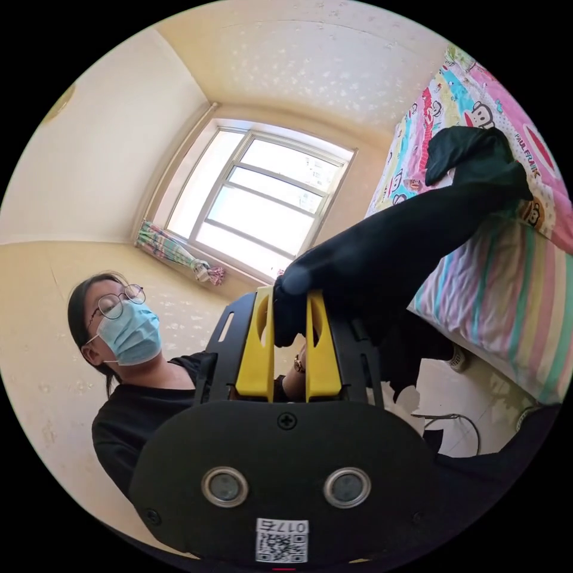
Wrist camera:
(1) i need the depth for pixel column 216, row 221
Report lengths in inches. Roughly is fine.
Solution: Pixel column 216, row 221 is at a depth of 67 in.
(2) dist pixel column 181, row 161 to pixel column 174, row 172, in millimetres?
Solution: Measured point to point, pixel column 181, row 161 and pixel column 174, row 172 are 168 mm apart.
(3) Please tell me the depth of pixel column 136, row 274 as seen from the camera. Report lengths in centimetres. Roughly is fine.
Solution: From the viewpoint of this photo, pixel column 136, row 274 is 113 cm away.
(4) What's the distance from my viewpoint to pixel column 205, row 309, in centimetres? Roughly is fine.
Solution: The camera sees pixel column 205, row 309 at a depth of 127 cm.
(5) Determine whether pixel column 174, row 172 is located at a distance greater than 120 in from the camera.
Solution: no
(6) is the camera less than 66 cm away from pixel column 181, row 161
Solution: no
